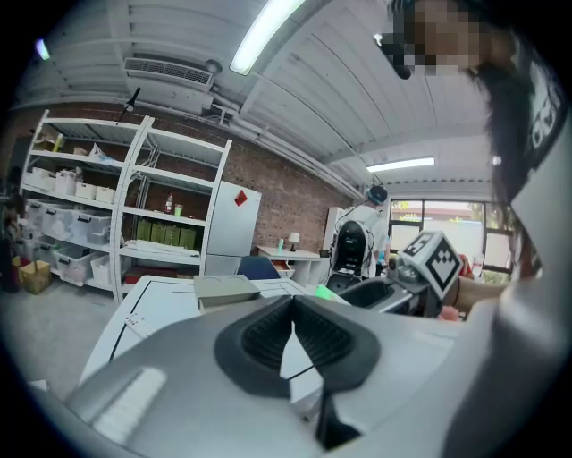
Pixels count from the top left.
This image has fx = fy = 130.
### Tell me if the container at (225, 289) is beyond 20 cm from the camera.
Yes.

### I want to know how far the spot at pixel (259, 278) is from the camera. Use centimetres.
Measured from the camera, the spot at pixel (259, 278) is 112.4 cm away.

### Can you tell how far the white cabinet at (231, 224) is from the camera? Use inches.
Measured from the camera, the white cabinet at (231, 224) is 59.9 in away.

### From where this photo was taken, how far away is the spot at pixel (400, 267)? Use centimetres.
From where the picture was taken, the spot at pixel (400, 267) is about 17.9 cm away.

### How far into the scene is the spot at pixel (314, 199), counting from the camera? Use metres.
In this image, the depth of the spot at pixel (314, 199) is roughly 3.128 m.

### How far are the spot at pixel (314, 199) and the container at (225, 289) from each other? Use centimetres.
The Euclidean distance from the spot at pixel (314, 199) to the container at (225, 289) measures 294.4 cm.

